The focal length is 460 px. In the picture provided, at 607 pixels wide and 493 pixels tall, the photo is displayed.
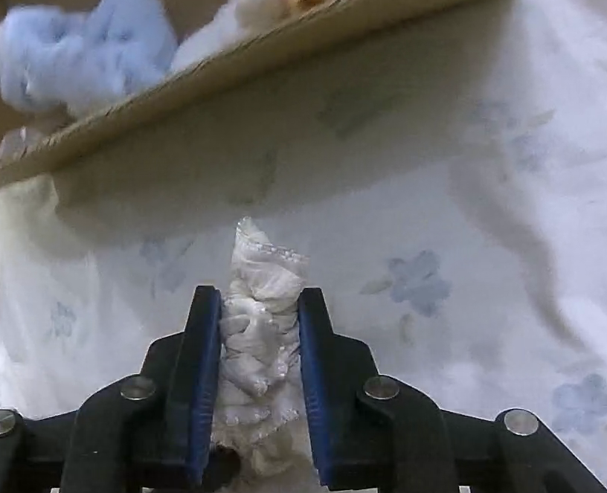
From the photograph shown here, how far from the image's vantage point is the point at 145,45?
177 millimetres

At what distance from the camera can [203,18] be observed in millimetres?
186

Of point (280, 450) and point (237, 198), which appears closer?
point (280, 450)

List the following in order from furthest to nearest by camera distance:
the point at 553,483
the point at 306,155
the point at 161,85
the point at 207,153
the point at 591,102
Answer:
the point at 207,153 → the point at 306,155 → the point at 591,102 → the point at 161,85 → the point at 553,483

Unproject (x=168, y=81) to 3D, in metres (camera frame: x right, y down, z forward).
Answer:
(-0.032, -0.039, 0.100)

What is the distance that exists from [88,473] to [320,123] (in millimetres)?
151

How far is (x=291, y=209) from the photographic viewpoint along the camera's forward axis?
182mm

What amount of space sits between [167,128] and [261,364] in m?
0.143

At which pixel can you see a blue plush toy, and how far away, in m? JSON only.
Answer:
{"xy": [85, 55], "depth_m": 0.149}

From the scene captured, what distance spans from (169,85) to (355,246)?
0.092 metres

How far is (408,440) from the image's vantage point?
69 mm

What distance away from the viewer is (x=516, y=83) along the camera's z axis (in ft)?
0.472

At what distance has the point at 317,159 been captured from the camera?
0.178 metres

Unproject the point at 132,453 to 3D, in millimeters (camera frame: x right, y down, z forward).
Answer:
(-27, 36, 68)

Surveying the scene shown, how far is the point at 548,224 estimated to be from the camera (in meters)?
0.137

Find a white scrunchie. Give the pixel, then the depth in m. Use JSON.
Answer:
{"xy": [264, 326], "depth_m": 0.115}

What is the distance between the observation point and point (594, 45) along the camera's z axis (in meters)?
0.129

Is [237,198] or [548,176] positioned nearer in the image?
[548,176]

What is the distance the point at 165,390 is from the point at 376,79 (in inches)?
5.38

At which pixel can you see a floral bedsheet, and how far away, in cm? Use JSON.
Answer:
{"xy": [599, 118], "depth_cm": 12.9}
